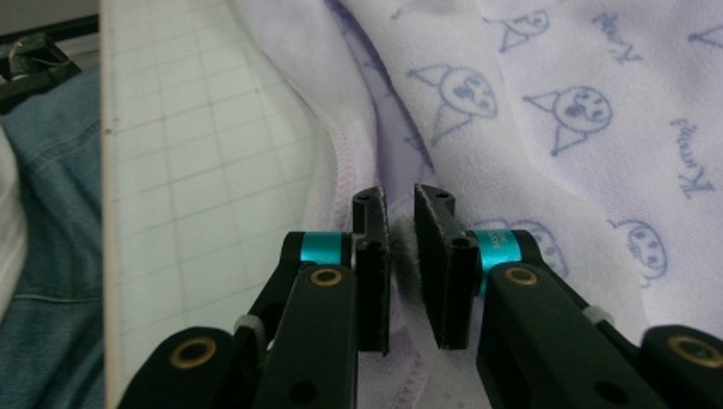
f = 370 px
**Which of the point at (292, 43) and the point at (137, 46) is at the greater distance from the camera?**
The point at (137, 46).

**Please report the distance between the lens and the point at (602, 179). No need to be exact.**
About 0.12 m.

**The point at (43, 299) vs the point at (84, 273): is the first one farther from the camera?**
No.

